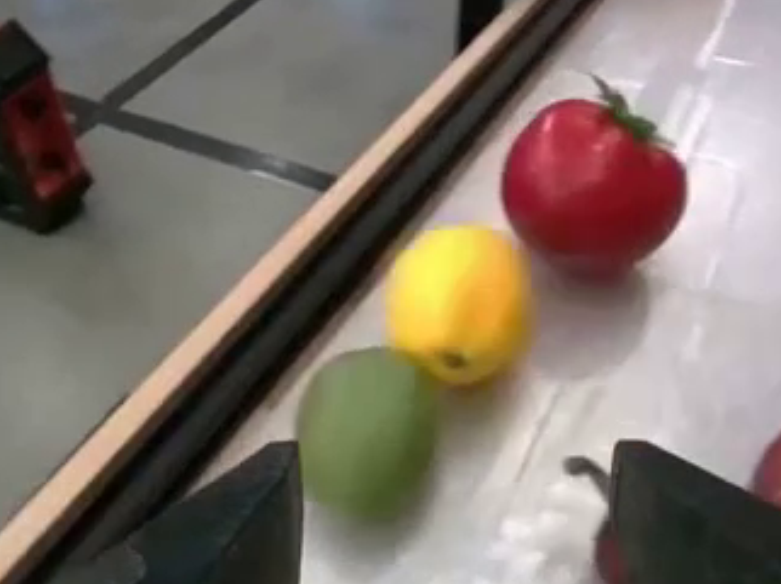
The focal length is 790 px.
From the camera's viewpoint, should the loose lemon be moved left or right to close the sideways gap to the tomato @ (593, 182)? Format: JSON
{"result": "right"}
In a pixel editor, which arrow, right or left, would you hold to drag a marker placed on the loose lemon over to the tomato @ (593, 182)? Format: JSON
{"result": "right"}
